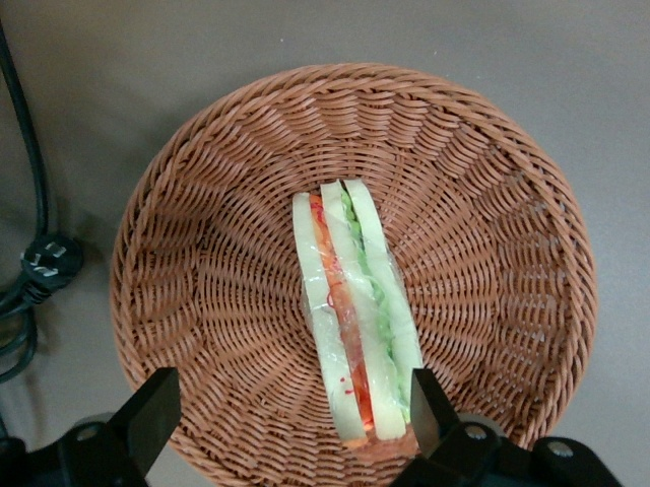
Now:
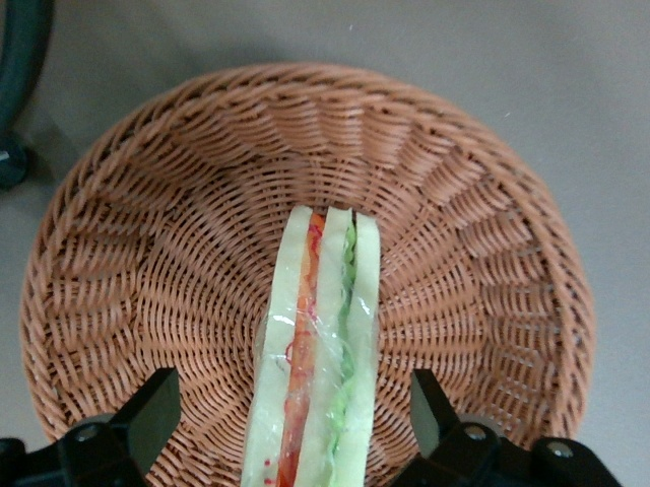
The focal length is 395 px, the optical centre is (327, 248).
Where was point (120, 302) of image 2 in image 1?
[190, 330]
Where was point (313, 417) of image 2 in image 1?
[365, 337]
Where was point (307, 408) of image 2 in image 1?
[358, 332]
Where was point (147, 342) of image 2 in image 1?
[223, 355]
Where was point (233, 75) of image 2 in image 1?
[206, 113]
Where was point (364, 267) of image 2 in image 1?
[365, 218]
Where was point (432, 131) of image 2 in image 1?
[372, 90]
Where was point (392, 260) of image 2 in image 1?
[389, 207]
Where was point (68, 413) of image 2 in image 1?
[185, 428]
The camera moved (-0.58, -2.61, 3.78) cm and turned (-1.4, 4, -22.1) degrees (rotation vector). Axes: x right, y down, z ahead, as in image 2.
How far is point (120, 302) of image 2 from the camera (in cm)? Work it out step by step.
Match in image 1: (190, 330)
Lens distortion: small
With the camera's turn undone = (190, 330) rotated by (1.4, -4, 22.1) degrees = (140, 258)
Shift in y = 258 - 302 = -44 px
Pixels from centre = 258 - 248 = 10 px
Depth = (focal length × move down - pixels from centre × move ahead) / shift = (395 × (-2.61) - 10 × 3.78) / (-44) = (-1030.95 - 37.8) / (-44) = -1068.75 / (-44) = 24.3 cm
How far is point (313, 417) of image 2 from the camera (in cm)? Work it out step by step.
Match in image 1: (365, 337)
Lens distortion: small
With the camera's turn undone = (365, 337) rotated by (1.4, -4, 22.1) degrees = (304, 329)
Shift in y = 329 - 417 = -88 px
Pixels from centre = 329 - 248 = 81 px
Depth = (focal length × move down - pixels from centre × move ahead) / shift = (395 × (-2.61) - 81 × 3.78) / (-88) = (-1030.95 - 306.18) / (-88) = -1337.13 / (-88) = 15.2 cm
